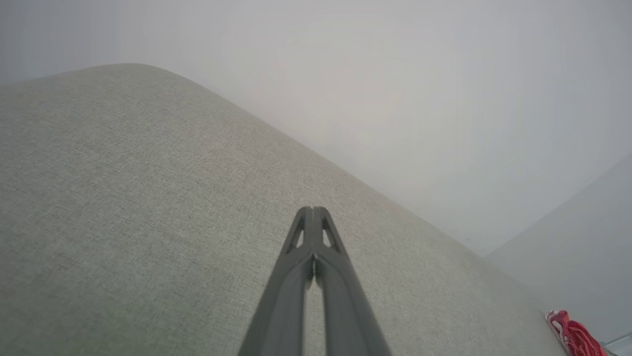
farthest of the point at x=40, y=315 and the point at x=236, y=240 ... the point at x=236, y=240
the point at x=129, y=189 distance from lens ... 8 inches
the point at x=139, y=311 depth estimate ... 6 inches
